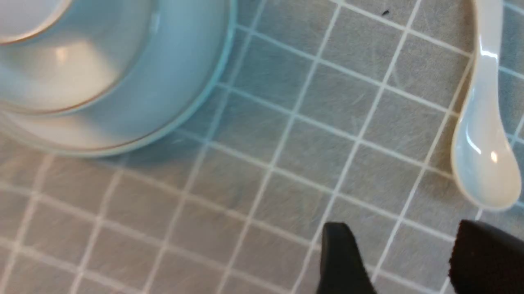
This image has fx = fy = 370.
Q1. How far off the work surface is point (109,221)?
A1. 0 in

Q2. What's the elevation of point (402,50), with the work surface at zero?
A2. 0 in

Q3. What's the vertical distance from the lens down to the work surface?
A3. 10 in

